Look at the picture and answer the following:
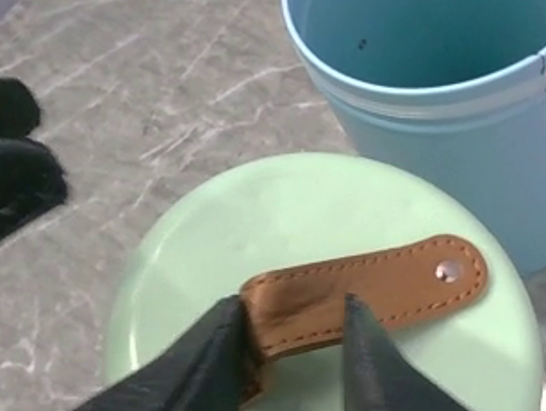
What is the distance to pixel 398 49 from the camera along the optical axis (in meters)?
0.321

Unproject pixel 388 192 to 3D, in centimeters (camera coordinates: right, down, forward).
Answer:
(2.9, -0.3, 17.8)

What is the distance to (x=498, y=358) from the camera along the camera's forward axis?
160 mm

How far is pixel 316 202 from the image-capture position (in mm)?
176

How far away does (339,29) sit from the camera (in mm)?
283

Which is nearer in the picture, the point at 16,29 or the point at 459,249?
the point at 459,249

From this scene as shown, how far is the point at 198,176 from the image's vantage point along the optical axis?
16.55 inches

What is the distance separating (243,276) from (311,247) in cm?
1.8

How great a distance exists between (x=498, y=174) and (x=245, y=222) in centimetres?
10.6

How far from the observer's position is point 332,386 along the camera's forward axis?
153 millimetres

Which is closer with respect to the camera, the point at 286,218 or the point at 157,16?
the point at 286,218

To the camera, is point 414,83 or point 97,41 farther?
point 97,41

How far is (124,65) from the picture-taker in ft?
1.600

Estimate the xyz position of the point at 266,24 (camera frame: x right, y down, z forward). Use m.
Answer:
(-0.003, -0.115, 0.452)

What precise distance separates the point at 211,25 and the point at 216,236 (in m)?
0.325

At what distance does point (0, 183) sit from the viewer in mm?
138

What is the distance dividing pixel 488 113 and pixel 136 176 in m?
0.278

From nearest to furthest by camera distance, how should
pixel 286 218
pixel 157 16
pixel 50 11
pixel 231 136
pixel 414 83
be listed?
pixel 286 218, pixel 414 83, pixel 231 136, pixel 157 16, pixel 50 11

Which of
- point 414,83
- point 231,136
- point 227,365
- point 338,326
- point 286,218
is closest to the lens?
point 227,365

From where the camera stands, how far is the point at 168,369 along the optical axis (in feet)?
0.340

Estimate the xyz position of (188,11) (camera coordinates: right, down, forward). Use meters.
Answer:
(-0.057, -0.131, 0.486)

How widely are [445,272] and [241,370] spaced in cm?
5.5

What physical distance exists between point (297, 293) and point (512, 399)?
0.056 metres
